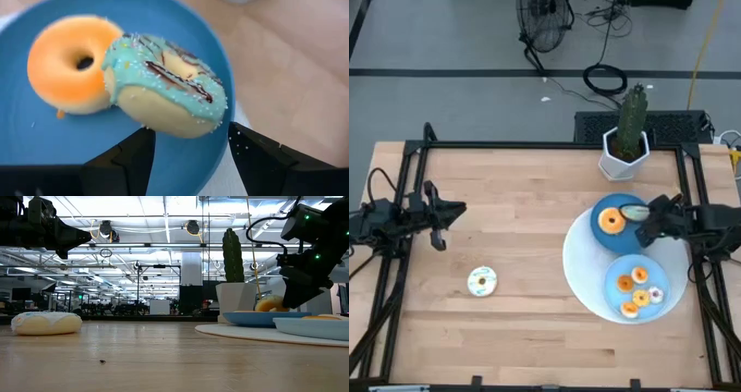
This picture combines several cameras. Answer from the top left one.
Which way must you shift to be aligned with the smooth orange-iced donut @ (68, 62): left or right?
left

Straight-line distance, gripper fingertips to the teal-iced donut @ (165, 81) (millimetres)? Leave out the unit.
44

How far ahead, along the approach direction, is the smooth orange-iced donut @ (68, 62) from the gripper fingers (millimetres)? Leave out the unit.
30

